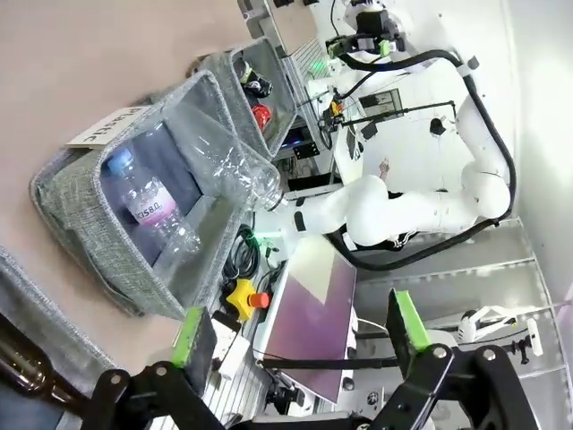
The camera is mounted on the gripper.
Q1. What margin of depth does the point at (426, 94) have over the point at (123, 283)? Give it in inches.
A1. 91.8 inches

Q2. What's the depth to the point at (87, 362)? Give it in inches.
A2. 10.8 inches

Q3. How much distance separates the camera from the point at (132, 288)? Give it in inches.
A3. 12.0 inches

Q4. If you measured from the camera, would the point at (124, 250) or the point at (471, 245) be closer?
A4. the point at (124, 250)

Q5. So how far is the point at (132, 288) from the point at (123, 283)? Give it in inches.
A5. 0.5 inches

